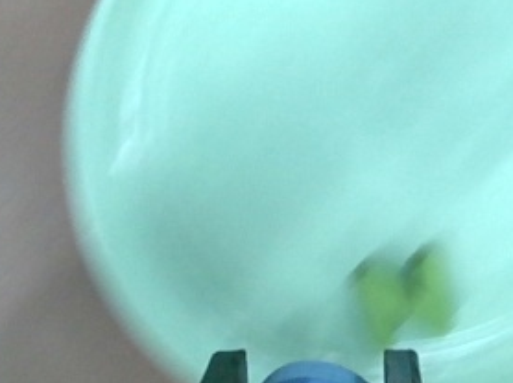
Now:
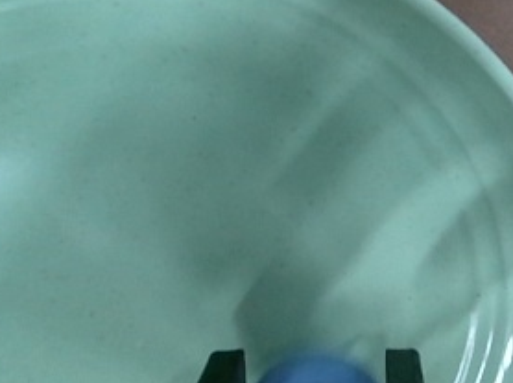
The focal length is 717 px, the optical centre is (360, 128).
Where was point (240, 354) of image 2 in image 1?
on the gripper
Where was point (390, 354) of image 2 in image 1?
on the gripper
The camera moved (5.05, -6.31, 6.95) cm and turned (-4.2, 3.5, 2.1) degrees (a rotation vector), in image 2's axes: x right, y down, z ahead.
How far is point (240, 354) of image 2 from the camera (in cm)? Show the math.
In image 1: it moves with the camera, so can't triangulate
Estimated depth ≈ 15.6 cm
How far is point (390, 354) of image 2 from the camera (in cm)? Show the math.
In image 1: it moves with the camera, so can't triangulate
Estimated depth ≈ 15.4 cm
